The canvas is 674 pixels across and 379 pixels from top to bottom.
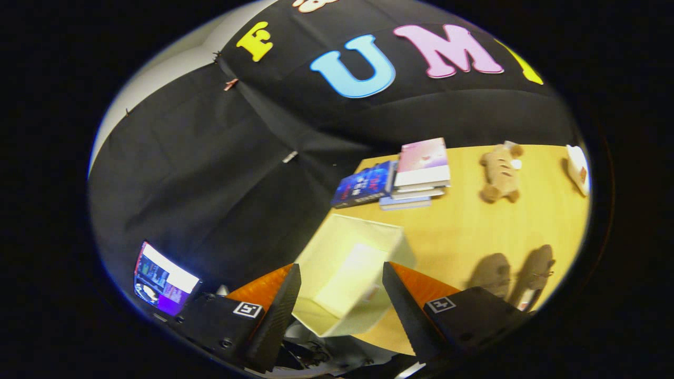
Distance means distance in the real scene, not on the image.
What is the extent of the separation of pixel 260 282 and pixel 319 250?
34.3cm

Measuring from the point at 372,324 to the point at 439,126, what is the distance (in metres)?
0.832

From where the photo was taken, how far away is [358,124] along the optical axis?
0.806 meters

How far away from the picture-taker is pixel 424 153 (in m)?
0.537

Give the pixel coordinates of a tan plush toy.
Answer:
(500, 173)

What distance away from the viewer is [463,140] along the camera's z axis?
59.6 centimetres

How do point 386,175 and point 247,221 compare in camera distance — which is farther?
point 247,221

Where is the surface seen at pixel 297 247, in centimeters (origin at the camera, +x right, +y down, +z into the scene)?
(-27.3, 34.9, 97.1)

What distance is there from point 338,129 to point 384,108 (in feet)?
1.006

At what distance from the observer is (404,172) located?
0.514 meters

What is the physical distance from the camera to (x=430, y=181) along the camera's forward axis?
1.421 feet

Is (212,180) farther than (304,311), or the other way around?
(212,180)

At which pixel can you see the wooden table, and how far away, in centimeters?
[474,226], 34.9 centimeters

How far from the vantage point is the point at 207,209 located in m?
0.700

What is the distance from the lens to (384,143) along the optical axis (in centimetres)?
84.2

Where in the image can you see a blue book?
[363,185]

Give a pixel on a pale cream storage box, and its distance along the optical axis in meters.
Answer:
(347, 273), 0.455 meters

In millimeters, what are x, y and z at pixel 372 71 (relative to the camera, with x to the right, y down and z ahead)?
(122, -587, 520)

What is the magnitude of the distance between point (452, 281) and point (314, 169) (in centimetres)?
103.9

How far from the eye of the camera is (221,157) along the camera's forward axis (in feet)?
2.588

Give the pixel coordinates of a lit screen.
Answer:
(162,279)

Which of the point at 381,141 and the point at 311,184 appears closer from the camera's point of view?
the point at 381,141
